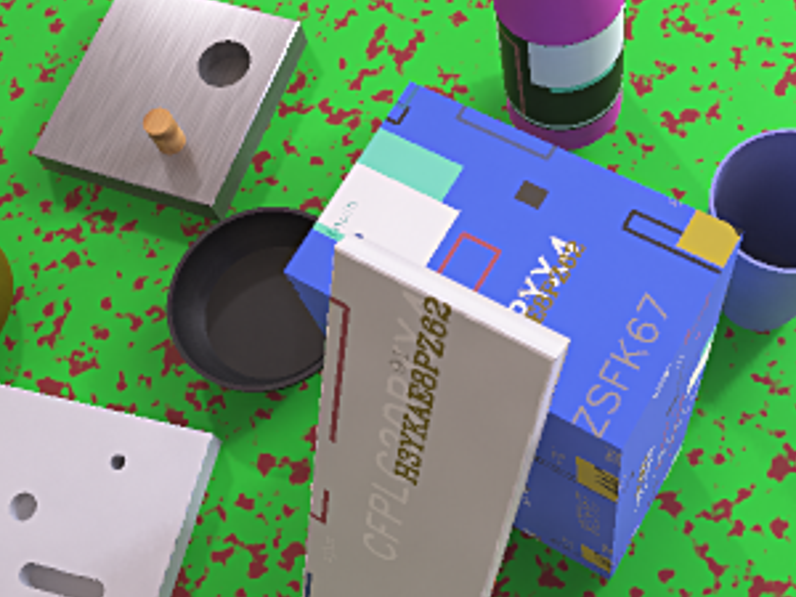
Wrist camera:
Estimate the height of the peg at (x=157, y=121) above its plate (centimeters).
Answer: approx. 1.6 centimetres
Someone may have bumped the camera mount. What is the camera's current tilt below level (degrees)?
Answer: approx. 66°
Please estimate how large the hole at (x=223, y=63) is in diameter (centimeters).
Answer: approx. 2.2 centimetres
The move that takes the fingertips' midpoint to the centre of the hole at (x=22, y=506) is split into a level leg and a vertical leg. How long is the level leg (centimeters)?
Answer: approx. 20.0 centimetres
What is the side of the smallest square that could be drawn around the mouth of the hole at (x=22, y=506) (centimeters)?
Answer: approx. 1.0 centimetres
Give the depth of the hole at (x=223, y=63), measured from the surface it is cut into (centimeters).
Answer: approx. 1.1 centimetres
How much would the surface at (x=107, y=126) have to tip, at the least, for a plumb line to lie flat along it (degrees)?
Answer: approx. 90°
